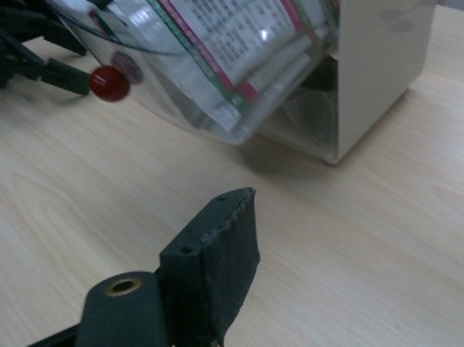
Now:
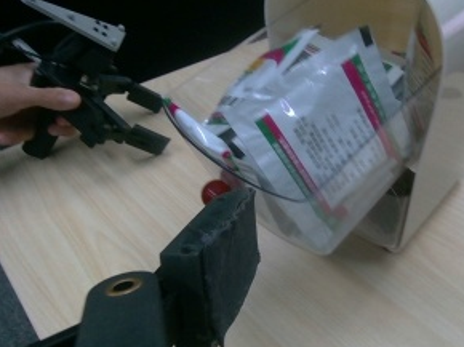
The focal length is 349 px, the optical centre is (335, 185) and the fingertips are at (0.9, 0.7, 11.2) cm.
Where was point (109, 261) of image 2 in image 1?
[28, 199]
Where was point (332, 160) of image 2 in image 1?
[225, 24]
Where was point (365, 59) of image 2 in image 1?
out of view
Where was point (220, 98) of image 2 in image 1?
out of view
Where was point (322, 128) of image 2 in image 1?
out of view
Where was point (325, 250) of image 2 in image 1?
[236, 138]
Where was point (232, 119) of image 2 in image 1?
out of view
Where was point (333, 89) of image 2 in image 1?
out of view
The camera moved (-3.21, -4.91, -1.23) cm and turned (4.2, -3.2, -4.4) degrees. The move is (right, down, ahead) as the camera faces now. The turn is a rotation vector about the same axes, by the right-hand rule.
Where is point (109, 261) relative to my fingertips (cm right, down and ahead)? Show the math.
In image 1: (28, 199)
Lens distortion: small
Without the rotation = (28, 199) rotated by (-4.2, 3.2, 4.4) degrees = (59, 202)
Shift in y = 202 − 261 = -59 px
Pixels from centre = 202 − 185 = 17 px
Depth = (focal length × move down − pixels from centre × move ahead) / shift = (349 × (-4.91) − 17 × (-1.23)) / (-59) = (-1713.59 − (-20.91)) / (-59) = -1692.68 / (-59) = 28.7 cm
Right of the camera ≈ -18.8 cm
Down from the camera ≈ 6.3 cm
Offset = (right, down, depth) − fingertips = (-18.8, 6.3, 28.7) − (0.9, 0.7, 11.2) = (-19.7, 5.6, 17.5) cm
Would the fingertips close on that exact spot? no
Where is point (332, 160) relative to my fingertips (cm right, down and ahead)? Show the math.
In image 1: (225, 24)
Lens distortion: small
Without the rotation = (225, 24) rotated by (-4.2, 3.2, 4.4) degrees = (260, 49)
Shift in y = 49 − 160 = -111 px
Pixels from centre = 49 − 185 = -136 px
Depth = (focal length × move down − pixels from centre × move ahead) / shift = (349 × (-4.91) − (-136) × (-1.23)) / (-111) = (-1713.59 − 167.28) / (-111) = -1880.87 / (-111) = 16.9 cm
Right of the camera = (x − centre x) × depth / focal length = (332 − 335) × 16.9 / 349 = -0.1 cm
Down from the camera = (y − centre y) × depth / focal length = (160 − 185) × 16.9 / 349 = -1.2 cm
Offset = (right, down, depth) − fingertips = (-0.1, -1.2, 16.9) − (0.9, 0.7, 11.2) = (-1.0, -1.9, 5.7) cm
Would the fingertips close on that exact spot? no
